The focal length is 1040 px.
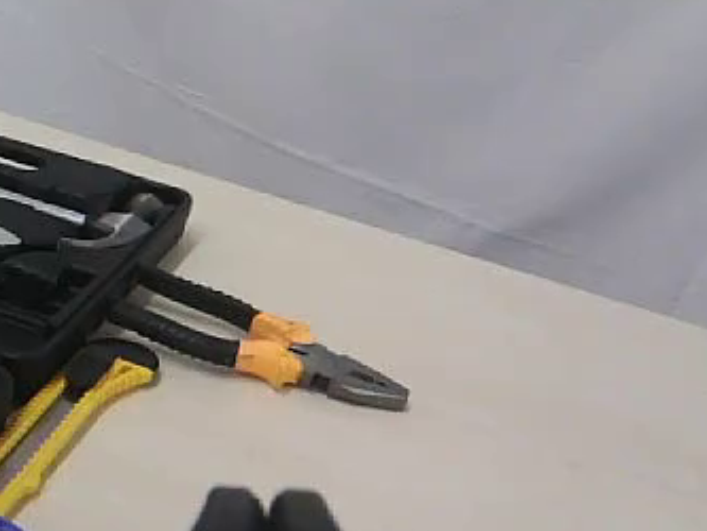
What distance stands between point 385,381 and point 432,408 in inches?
1.12

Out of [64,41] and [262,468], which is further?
[64,41]

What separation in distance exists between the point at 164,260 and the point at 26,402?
0.574 ft

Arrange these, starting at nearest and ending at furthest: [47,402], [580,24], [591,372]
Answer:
[47,402] < [591,372] < [580,24]

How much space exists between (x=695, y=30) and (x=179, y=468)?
696 millimetres

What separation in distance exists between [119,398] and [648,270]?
698 millimetres

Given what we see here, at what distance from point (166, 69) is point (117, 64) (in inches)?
1.97

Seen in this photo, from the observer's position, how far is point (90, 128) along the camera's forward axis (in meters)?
1.087

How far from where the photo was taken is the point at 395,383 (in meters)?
0.514

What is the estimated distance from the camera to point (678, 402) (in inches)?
23.13

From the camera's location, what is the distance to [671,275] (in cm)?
103.4

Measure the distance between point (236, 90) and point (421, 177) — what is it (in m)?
0.206

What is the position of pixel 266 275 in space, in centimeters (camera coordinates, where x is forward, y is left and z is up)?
(60.4, 5.0, -0.5)

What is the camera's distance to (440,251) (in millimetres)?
692

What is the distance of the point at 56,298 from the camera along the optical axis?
0.495 meters

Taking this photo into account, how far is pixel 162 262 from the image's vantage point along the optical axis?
59.0 centimetres

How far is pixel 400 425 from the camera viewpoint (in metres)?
0.501

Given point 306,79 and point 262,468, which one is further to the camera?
point 306,79

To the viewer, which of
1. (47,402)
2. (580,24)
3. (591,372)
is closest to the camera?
(47,402)

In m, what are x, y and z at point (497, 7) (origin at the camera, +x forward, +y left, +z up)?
(0.984, -0.129, 0.234)

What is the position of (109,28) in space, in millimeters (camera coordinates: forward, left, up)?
(1033, 243, 236)

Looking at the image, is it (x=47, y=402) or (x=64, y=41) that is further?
(x=64, y=41)

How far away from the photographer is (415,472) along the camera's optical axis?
47.0cm
